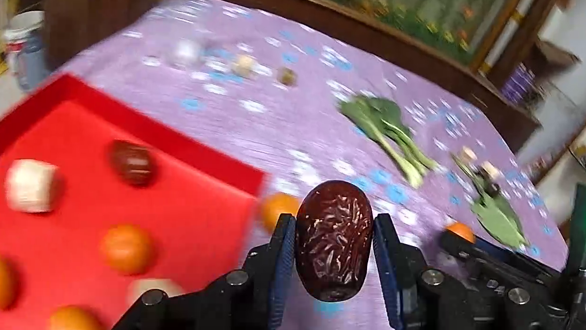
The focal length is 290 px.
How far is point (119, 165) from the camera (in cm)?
17.4
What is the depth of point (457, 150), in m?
0.504
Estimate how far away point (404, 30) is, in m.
1.329
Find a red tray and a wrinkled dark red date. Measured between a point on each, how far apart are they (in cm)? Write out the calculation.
Red tray: pixel (196, 210), depth ≈ 20.2 cm
Wrinkled dark red date: pixel (334, 216), depth ≈ 11.1 cm
Gap across the image ≈ 11.0 cm
Depth gap = 20.2 - 11.1 = 9.1 cm
Total distance = √(gap across the image² + depth gap²) = √(11.0² + 9.1²) = 14.3 cm
